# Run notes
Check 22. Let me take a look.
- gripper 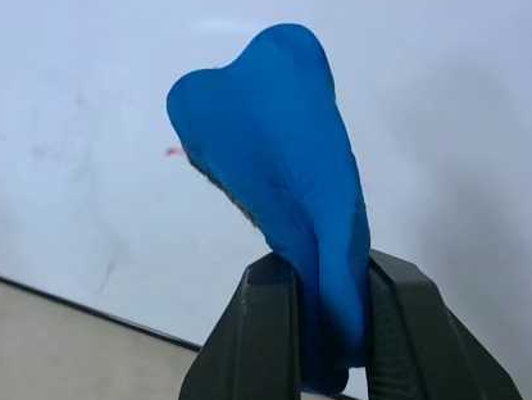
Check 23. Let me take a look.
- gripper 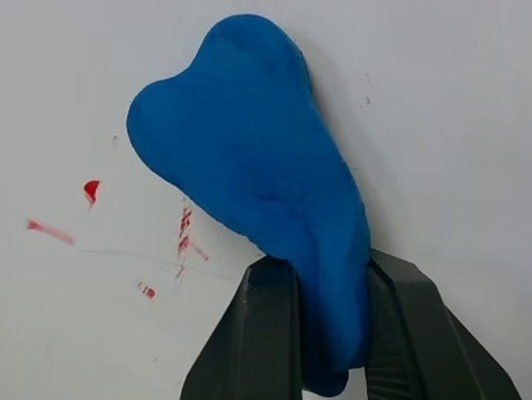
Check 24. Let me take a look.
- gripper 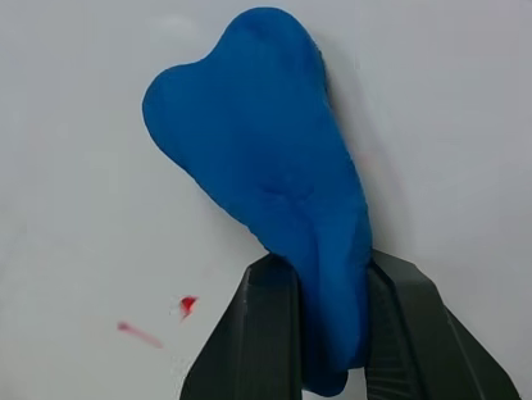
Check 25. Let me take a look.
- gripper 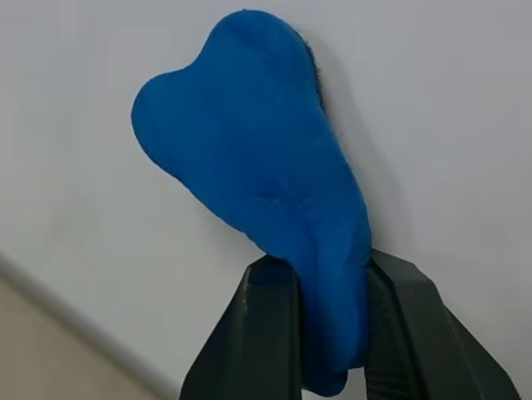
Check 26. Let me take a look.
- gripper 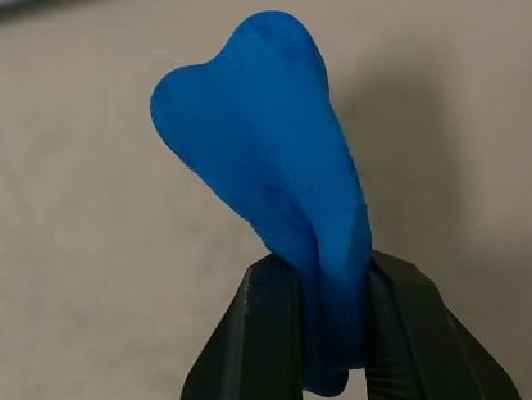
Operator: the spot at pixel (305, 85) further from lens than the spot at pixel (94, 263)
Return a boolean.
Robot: false
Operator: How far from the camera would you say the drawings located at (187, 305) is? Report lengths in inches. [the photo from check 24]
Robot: 4.9
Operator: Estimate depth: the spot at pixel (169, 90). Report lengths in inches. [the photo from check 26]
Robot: 4.0
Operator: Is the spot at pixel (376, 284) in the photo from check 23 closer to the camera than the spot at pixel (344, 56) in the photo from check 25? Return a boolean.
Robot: true
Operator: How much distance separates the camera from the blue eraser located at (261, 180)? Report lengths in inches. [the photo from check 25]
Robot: 3.8
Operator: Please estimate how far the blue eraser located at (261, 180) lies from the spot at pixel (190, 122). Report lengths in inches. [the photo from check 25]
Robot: 0.8
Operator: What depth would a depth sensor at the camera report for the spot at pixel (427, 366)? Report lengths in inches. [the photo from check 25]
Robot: 2.5
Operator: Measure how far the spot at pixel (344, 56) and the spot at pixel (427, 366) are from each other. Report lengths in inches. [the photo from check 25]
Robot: 2.5
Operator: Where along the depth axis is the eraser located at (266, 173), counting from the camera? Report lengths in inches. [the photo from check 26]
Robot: 3.6
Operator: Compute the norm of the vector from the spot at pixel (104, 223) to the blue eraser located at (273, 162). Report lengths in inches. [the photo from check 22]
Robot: 5.8
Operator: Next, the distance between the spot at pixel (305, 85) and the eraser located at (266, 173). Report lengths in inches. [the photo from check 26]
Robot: 0.7
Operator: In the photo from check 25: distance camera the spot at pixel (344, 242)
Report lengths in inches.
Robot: 3.3
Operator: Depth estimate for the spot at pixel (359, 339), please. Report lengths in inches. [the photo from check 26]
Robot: 3.2
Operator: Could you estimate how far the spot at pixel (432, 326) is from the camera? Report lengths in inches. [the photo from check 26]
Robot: 2.7
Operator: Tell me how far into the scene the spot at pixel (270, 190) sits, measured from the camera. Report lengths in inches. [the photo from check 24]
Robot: 3.7
